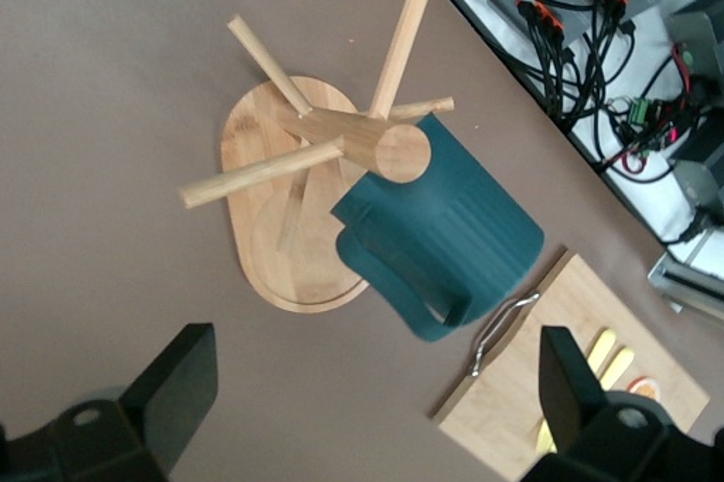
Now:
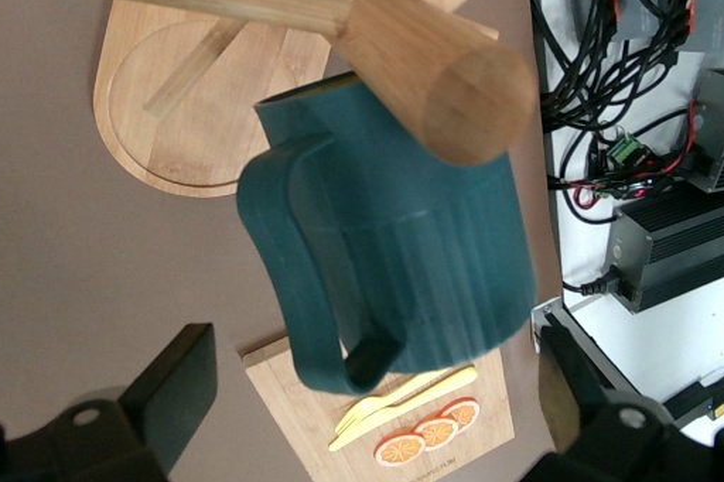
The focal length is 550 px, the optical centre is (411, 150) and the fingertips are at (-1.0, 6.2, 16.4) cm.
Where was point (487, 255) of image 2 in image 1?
[489, 224]
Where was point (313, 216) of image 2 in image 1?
[386, 251]
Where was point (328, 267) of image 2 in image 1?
[410, 276]
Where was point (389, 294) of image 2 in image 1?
[446, 272]
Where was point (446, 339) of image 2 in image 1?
[491, 283]
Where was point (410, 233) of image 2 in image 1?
[436, 231]
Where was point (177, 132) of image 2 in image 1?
[304, 267]
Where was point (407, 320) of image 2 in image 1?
[464, 282]
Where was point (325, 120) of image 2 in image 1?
[364, 197]
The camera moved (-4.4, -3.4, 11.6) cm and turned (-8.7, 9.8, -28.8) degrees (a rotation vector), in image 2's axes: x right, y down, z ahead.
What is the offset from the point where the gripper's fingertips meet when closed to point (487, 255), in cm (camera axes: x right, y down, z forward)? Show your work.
In image 1: (489, 224)
Lens distortion: small
Without the rotation = (489, 224) rotated by (8.7, -9.8, 28.8) degrees = (374, 148)
Disparity in x = 374 - 487 = -113 px
Pixels from centre = 374 - 411 = -37 px
Depth = (focal length * move right - pixels from centre * move ahead) / disparity = (550 * (-4.4) - (-37) * 11.6) / (-113) = (-2420 - (-429.2)) / (-113) = -1990.8 / (-113) = 17.6 cm
Right of the camera = (x - centre x) * depth / focal length = (487 - 411) * 17.6 / 550 = 2.4 cm
Down from the camera = (y - centre y) * depth / focal length = (255 - 150) * 17.6 / 550 = 3.4 cm
From the fingertips = (right, down, depth) - fingertips = (2.4, 3.4, 17.6) - (-1.0, 6.2, 16.4) = (3.4, -2.8, 1.2) cm
Between the fingers? no
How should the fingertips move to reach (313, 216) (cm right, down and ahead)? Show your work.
In image 1: (386, 251)
Lens distortion: small
Without the rotation = (386, 251) rotated by (8.7, -9.8, 28.8) degrees = (269, 123)
Disparity in y = 123 - 216 = -93 px
Pixels from centre = 123 - 150 = -27 px
Depth = (focal length * move down - pixels from centre * move ahead) / disparity = (550 * (-3.4) - (-27) * 11.6) / (-93) = (-1870 - (-313.2)) / (-93) = -1556.8 / (-93) = 16.7 cm
Right of the camera = (x - centre x) * depth / focal length = (313 - 411) * 16.7 / 550 = -3.0 cm
Down from the camera = (y - centre y) * depth / focal length = (216 - 150) * 16.7 / 550 = 2.0 cm
From the fingertips = (right, down, depth) - fingertips = (-3.0, 2.0, 16.7) - (-1.0, 6.2, 16.4) = (-2.0, -4.2, 0.3) cm
Between the fingers? no
